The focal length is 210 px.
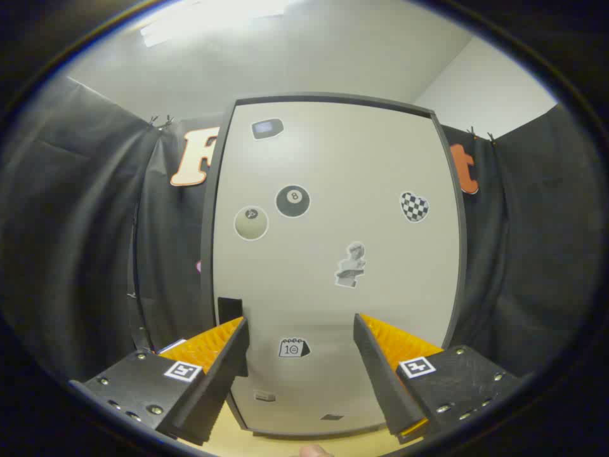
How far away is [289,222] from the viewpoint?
24.9 cm

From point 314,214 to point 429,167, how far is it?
0.190 metres

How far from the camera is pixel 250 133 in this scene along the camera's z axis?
0.270m

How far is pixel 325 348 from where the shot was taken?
0.730 ft

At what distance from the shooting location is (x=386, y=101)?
0.896ft

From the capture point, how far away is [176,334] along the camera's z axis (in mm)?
590

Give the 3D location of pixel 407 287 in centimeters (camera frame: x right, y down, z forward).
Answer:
(13.1, 8.4, 23.1)

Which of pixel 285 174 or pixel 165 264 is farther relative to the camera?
pixel 165 264

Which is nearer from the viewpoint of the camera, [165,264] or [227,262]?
[227,262]

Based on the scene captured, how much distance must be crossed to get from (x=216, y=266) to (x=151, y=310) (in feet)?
2.263

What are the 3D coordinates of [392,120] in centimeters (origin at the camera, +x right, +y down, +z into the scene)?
(13.9, -19.8, 26.8)

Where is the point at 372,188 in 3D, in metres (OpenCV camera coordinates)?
(0.086, -0.059, 0.252)

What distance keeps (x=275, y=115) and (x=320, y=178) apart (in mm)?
146

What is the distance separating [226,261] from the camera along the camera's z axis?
241 mm

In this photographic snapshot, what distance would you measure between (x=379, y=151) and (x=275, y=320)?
291mm

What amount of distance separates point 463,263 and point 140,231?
3.209ft

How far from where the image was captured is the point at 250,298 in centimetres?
23.4

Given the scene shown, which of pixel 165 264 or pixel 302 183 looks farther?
pixel 165 264

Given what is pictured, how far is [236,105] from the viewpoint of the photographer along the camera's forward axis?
0.914ft

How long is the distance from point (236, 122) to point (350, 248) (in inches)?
10.76

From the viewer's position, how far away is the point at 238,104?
0.917 feet
